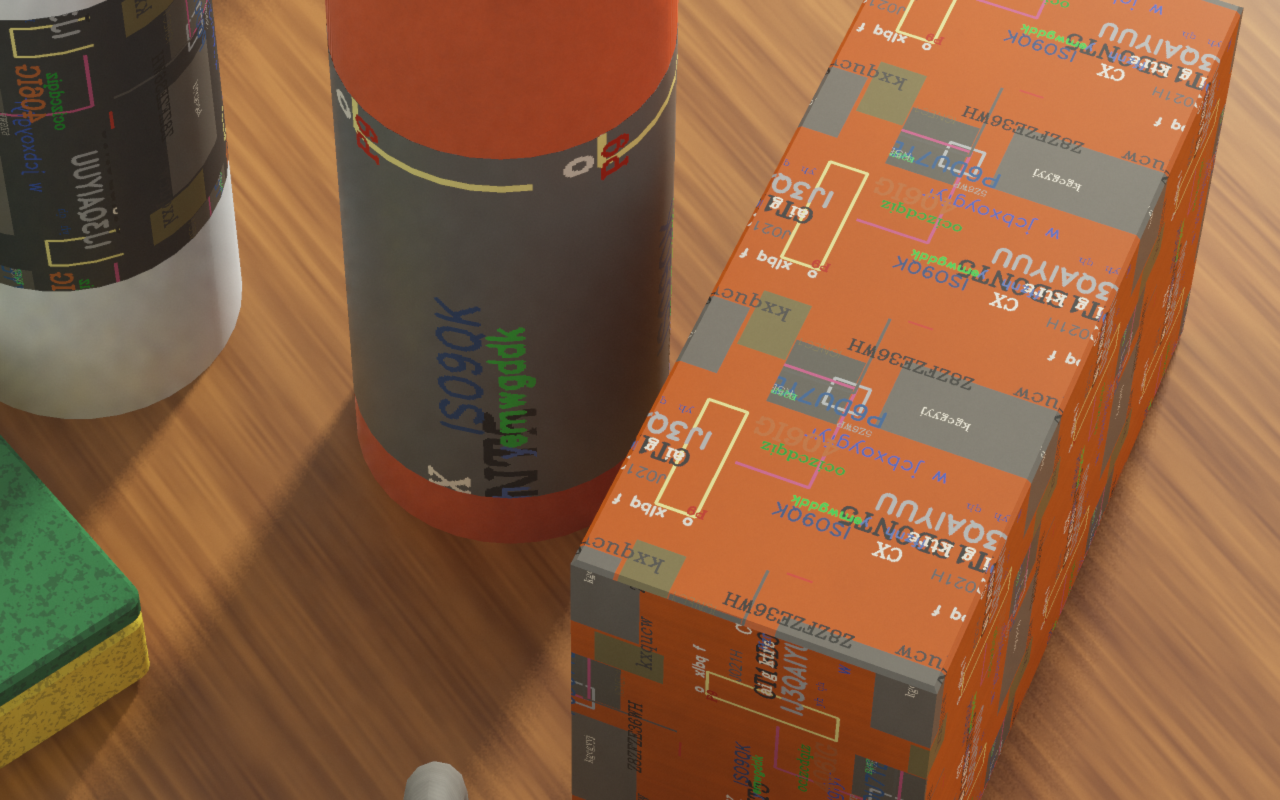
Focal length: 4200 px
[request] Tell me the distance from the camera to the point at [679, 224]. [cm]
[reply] 83.6
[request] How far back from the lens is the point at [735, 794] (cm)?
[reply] 70.7
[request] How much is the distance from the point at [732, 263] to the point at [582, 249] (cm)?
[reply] 3.0
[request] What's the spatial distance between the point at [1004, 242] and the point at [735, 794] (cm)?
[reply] 10.4
